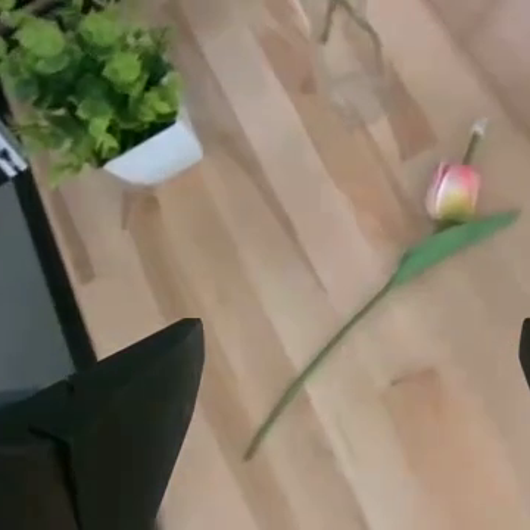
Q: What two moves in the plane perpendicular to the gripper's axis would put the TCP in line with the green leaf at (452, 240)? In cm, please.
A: Go 7.7 centimetres right and 5.2 centimetres down.
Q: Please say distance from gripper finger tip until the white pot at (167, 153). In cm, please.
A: Around 29.9 centimetres, I'd say.
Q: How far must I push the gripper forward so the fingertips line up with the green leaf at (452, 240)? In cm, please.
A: Roughly 23.1 centimetres ahead of the tips.
